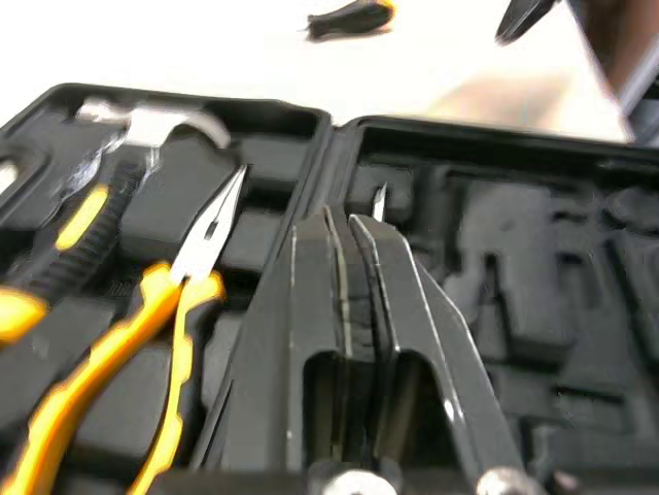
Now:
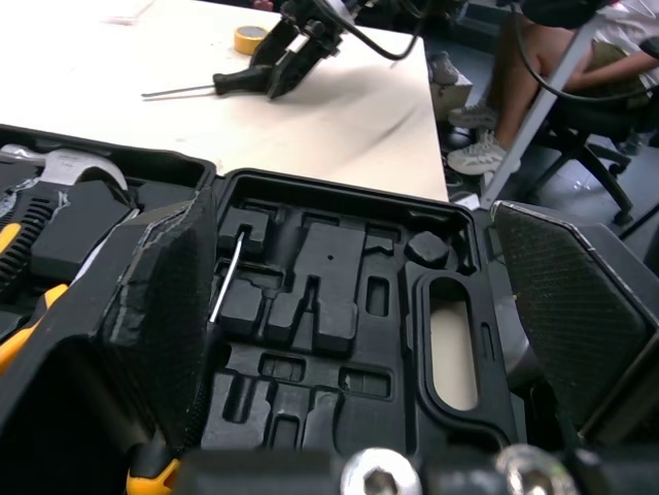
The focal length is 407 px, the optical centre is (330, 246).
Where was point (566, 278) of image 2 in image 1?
on the gripper
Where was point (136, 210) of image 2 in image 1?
[241, 171]
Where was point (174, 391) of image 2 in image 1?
on the gripper
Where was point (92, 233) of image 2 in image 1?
[191, 203]
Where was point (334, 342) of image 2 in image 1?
[543, 349]
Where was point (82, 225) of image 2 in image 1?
[178, 194]
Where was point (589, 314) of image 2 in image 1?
on the gripper
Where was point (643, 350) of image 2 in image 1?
on the gripper
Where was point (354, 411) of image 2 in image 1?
[589, 457]
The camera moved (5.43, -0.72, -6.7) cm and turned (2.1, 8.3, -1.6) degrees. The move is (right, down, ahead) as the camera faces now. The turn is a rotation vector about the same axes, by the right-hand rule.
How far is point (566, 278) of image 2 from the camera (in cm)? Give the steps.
Same point in image 1: it moves with the camera, so can't triangulate
Depth ≈ 7.1 cm
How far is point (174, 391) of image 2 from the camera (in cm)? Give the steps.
Same point in image 1: it moves with the camera, so can't triangulate
Depth ≈ 6.9 cm
